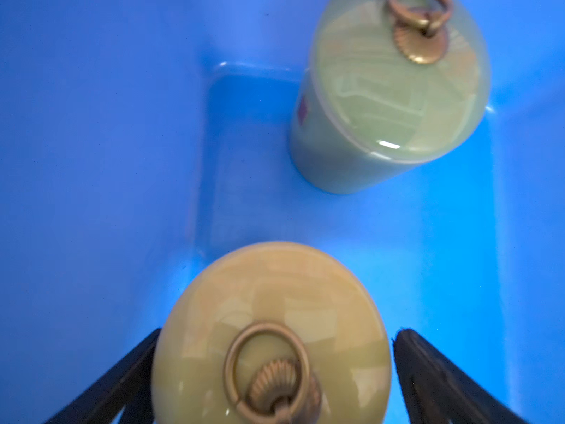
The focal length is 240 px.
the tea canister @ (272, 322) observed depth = 6.5 cm
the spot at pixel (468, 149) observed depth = 19.6 cm
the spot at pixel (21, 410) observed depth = 6.4 cm
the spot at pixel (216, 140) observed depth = 17.3 cm
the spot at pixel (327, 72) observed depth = 9.4 cm
